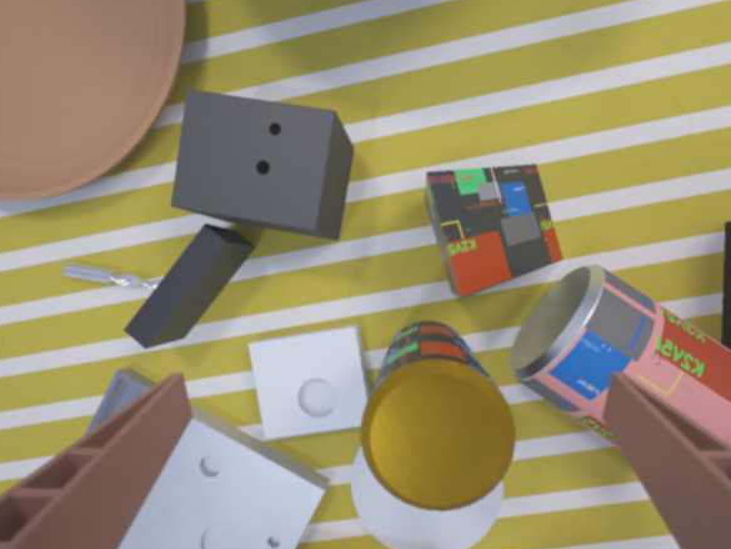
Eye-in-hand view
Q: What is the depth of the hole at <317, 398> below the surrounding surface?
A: Roughly 0.7 cm.
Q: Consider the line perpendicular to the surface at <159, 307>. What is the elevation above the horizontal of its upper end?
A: Roughly 90 deg.
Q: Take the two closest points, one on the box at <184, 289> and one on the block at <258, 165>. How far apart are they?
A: Roughly 0.5 cm.
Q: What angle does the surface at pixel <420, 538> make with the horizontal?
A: Roughly 0 deg.
